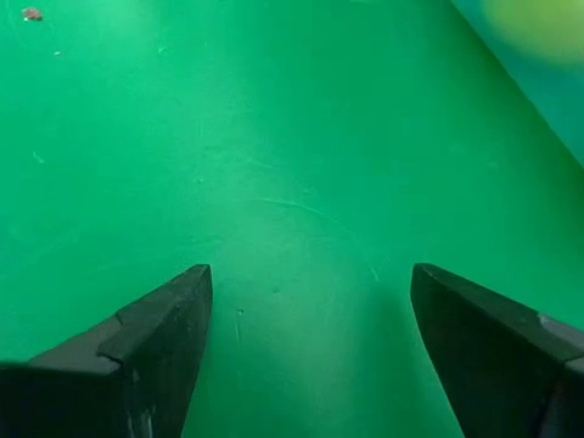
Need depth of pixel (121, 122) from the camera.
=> Estimated at 0.147 m.
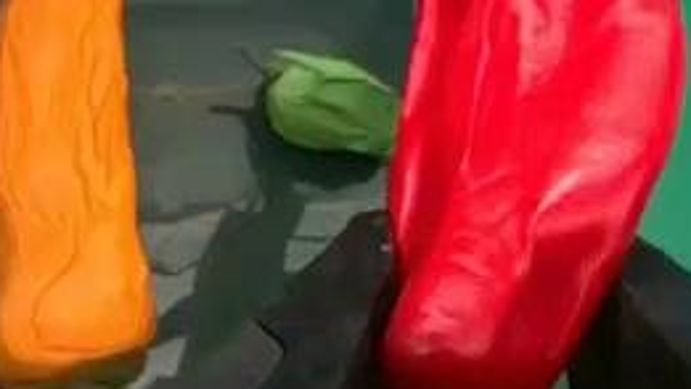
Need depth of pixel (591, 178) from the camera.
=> Estimated at 0.083 m.
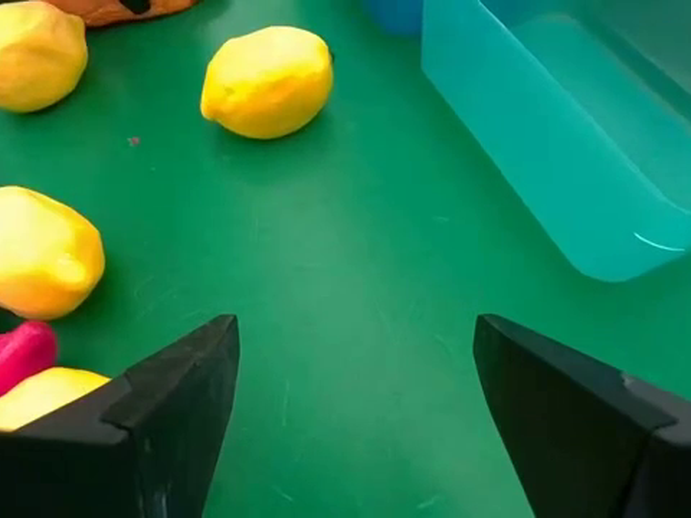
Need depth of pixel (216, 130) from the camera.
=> Estimated at 0.270 m.
